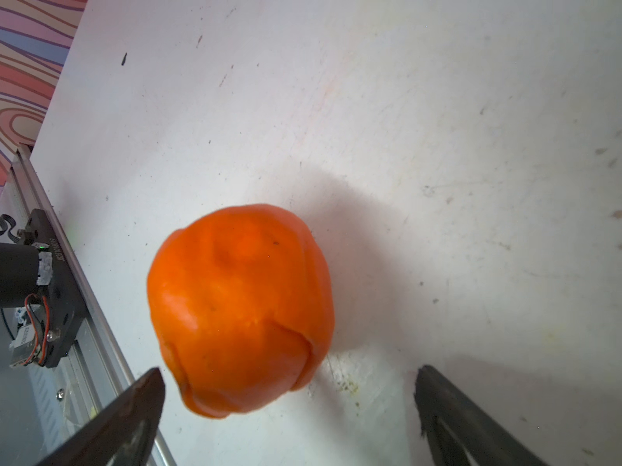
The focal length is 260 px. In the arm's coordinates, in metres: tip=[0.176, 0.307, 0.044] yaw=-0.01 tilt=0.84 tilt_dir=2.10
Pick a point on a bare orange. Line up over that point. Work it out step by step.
Bare orange: at (243, 311)
Spot straight below the gripper: (293, 381)
Gap right in the picture ≈ 0.000 m
Gap up in the picture ≈ 0.024 m
Picture right, in the arm's axes = (cos(yaw), sin(yaw)) = (cos(-0.01), sin(-0.01)) = (1.000, -0.010)
Picture up, in the arm's axes = (-sin(yaw), cos(yaw)) = (0.010, 1.000)
Move = gap right × picture right + gap up × picture up = 0.000 × (1.000, -0.010) + 0.024 × (0.010, 1.000) = (0.000, 0.024) m
Goal = tip + move = (0.176, 0.307) + (0.000, 0.024) = (0.176, 0.331) m
Distance to move = √(0.000² + 0.024²) = 0.024 m
Lined up before moving (within 0.02 m)? 0.024 ≥ 0.02, so no
